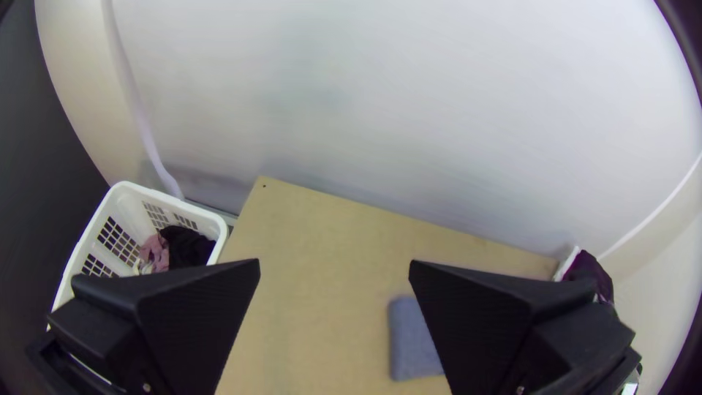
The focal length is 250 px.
<question>Find the distance between the shirt at (409,344) and the camera. Answer in mm.</question>
<answer>391 millimeters</answer>
<question>What's the range from the camera to the spot at (321,76)? Answer in mm.</question>
<answer>425 millimeters</answer>
<question>Quick sanity check: the spot at (425,14) more than 120 millimeters out from the camera? (Y/N)</question>
<answer>Y</answer>
<question>In terms of depth, which comes first from the camera: the spot at (349,259) or the spot at (248,292)?</question>
<answer>the spot at (248,292)</answer>
<question>Quick one: depth of the spot at (315,47)? Answer in mm.</question>
<answer>377 millimeters</answer>
